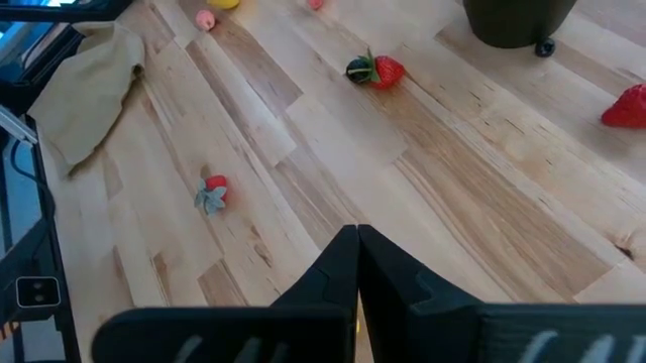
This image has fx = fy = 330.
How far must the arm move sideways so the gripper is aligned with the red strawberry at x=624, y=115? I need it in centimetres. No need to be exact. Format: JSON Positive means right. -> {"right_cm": 21}
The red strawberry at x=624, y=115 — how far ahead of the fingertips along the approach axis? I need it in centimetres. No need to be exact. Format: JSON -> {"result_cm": 15}
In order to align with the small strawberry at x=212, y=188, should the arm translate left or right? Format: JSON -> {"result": "left"}
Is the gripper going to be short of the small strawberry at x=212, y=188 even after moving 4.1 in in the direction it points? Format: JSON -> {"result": true}
